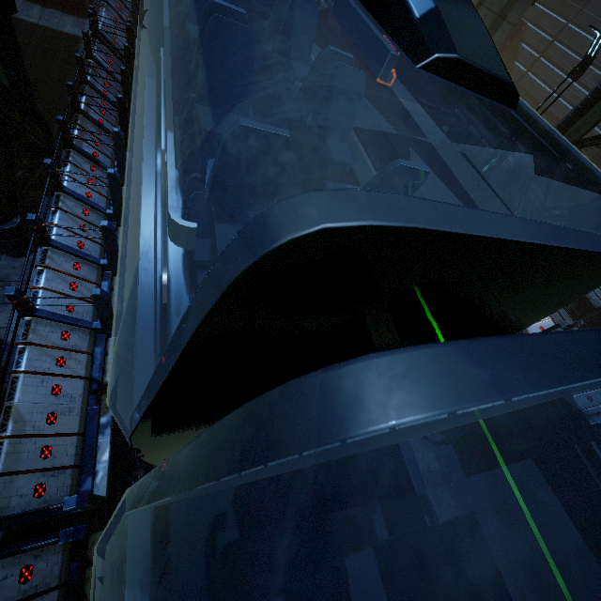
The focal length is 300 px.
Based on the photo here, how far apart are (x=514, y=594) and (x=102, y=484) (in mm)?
7959

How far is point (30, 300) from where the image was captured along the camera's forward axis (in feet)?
13.2

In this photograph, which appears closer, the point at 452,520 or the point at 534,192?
the point at 452,520

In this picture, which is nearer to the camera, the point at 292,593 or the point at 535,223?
the point at 535,223

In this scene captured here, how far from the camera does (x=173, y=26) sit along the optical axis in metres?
6.18

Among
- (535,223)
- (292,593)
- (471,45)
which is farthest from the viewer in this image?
(292,593)

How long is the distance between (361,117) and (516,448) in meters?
15.0

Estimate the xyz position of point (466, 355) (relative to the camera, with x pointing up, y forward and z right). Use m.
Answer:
(-0.11, 0.60, 0.33)

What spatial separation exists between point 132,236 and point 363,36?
5342 mm

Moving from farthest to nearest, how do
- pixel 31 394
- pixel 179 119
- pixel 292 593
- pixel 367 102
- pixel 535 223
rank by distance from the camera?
pixel 367 102 > pixel 179 119 > pixel 31 394 > pixel 292 593 > pixel 535 223

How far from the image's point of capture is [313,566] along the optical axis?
10.1 ft

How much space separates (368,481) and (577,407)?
743 centimetres

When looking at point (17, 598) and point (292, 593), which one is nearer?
point (292, 593)

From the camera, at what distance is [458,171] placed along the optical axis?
1453cm

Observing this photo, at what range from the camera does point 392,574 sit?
1792 mm

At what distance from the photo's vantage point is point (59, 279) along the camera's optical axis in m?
4.41

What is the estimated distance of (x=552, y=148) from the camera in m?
8.93

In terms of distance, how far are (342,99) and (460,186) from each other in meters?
11.8

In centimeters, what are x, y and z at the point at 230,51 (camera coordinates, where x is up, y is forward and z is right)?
(222, 267, -62)

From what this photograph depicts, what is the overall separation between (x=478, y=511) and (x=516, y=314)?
24.0 feet

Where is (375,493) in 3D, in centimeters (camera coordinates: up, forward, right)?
(-237, 369, 92)

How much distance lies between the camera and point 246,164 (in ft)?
6.61

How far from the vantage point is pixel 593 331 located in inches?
32.9
